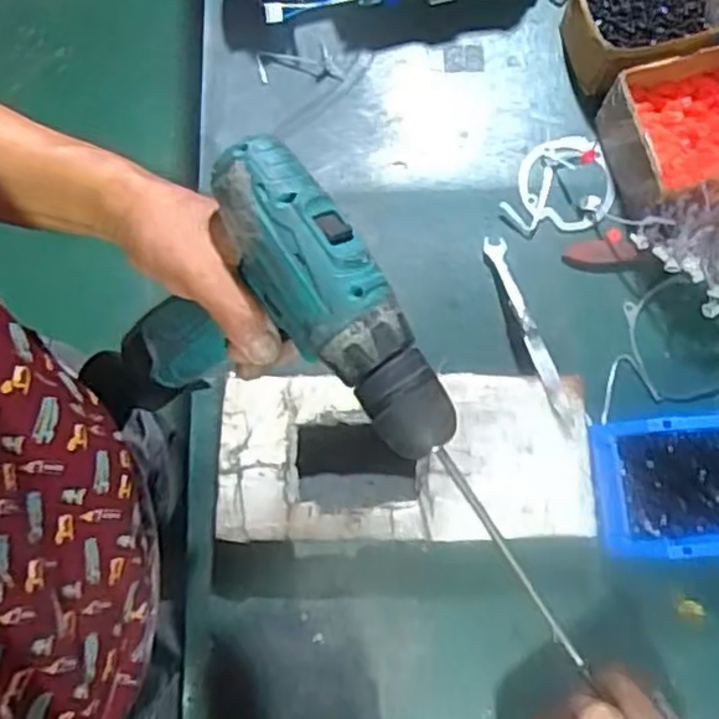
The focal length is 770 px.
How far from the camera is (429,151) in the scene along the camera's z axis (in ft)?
2.603

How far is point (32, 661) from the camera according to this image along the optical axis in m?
0.335

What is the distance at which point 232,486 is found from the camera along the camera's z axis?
0.702 metres

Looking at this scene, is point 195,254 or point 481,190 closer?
point 195,254

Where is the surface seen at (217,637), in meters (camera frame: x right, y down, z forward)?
(-0.124, 0.242, 0.744)

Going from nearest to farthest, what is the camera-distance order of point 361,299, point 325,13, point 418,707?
point 361,299
point 418,707
point 325,13

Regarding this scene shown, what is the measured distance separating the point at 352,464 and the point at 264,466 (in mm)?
95

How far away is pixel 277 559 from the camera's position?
75.4cm

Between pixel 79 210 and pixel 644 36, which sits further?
pixel 644 36

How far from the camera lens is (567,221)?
0.782m

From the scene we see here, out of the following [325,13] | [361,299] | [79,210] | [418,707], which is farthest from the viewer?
[325,13]

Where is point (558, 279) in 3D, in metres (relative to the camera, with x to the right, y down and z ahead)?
(0.205, -0.084, 0.782)

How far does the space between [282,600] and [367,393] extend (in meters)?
0.414

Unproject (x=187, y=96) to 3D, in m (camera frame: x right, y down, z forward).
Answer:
(-0.427, -0.659, 1.875)

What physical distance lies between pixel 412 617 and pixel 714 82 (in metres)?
0.604

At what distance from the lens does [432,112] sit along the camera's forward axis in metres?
0.799

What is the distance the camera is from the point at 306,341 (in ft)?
1.295

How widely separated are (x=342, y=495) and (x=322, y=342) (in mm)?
392

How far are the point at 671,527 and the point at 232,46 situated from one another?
0.649 metres

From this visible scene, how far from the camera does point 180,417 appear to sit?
1014 millimetres

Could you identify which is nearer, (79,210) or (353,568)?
(79,210)

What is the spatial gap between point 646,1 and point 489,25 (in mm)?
169

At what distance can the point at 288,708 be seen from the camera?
73.0 centimetres
